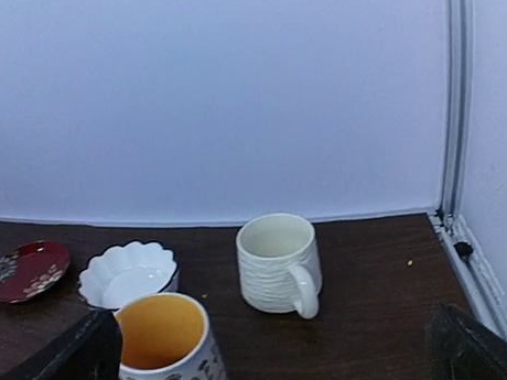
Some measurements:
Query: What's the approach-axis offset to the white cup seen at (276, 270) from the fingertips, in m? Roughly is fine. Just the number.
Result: 0.23
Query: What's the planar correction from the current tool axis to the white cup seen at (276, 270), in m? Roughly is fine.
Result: right by 0.01; down by 0.20
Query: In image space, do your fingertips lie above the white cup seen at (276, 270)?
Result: no
